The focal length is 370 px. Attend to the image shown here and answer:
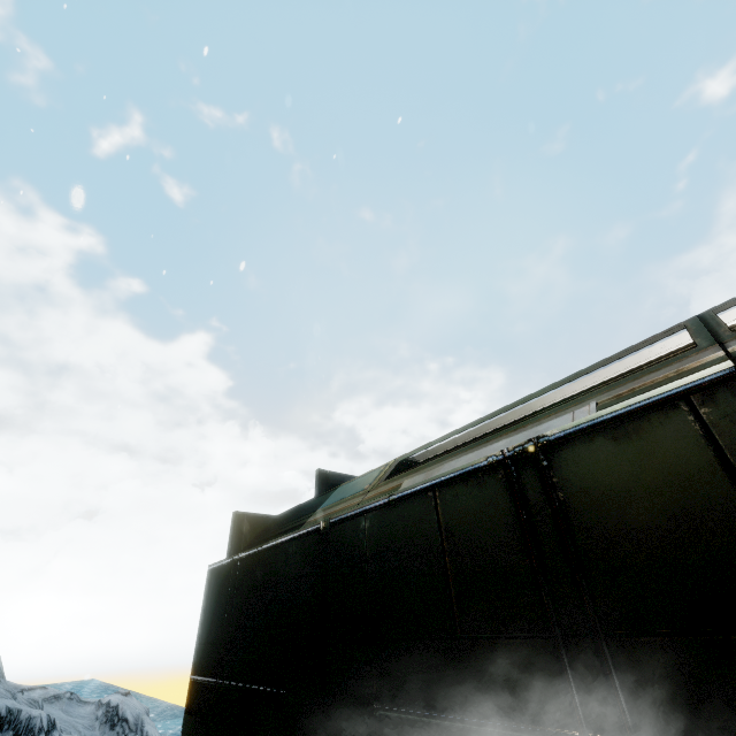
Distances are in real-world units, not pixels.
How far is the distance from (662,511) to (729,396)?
64 cm

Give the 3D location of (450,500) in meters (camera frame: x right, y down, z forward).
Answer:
(0.63, 1.02, 2.83)

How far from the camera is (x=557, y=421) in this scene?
9.45ft

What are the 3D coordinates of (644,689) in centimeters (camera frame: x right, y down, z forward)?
(126, 146, 168)

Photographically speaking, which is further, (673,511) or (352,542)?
(352,542)

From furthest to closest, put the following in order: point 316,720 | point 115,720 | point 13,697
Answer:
point 115,720 → point 13,697 → point 316,720

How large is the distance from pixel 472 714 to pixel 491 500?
124cm

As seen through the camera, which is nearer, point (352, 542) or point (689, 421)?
point (689, 421)

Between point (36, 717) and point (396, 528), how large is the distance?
8.39 metres

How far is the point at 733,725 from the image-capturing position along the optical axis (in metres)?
1.45

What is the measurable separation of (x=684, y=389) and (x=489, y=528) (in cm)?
141

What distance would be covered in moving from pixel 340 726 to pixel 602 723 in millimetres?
2162

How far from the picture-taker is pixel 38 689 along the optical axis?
901cm

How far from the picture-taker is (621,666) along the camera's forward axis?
1763 mm

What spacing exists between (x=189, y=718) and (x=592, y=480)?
20.8ft

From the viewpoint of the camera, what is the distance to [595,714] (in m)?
1.78

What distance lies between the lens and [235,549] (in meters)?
6.57

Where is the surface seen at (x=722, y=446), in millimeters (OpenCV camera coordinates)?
(1668, 370, 1730)

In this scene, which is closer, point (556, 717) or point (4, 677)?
point (556, 717)

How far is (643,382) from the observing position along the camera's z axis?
2562 millimetres

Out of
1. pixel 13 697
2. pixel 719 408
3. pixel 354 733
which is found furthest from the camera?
pixel 13 697

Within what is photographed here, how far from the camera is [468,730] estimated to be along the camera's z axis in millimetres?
2205

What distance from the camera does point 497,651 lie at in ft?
7.29
